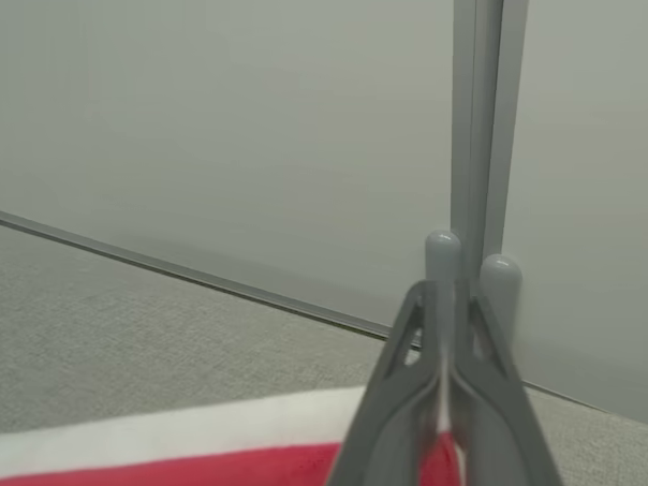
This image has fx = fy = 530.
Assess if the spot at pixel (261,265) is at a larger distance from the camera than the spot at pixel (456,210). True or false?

True.

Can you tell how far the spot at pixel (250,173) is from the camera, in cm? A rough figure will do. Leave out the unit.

65

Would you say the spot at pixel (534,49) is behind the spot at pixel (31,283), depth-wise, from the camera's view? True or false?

True.

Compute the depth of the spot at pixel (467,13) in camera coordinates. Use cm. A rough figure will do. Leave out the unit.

41

